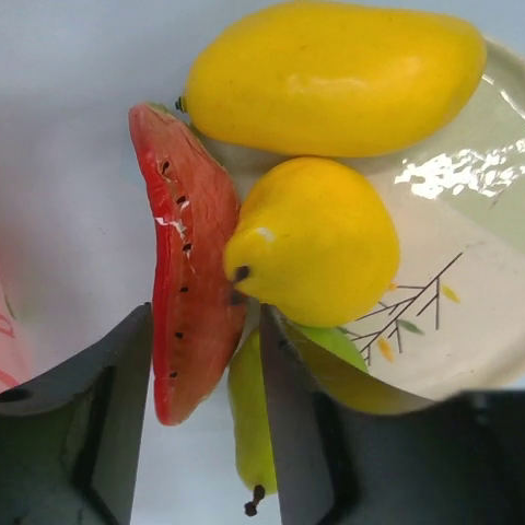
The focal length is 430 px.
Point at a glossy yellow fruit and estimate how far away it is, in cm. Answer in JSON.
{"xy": [327, 79], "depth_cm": 16.0}
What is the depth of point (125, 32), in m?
0.24
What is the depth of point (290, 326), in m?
0.13
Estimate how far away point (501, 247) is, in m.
0.20
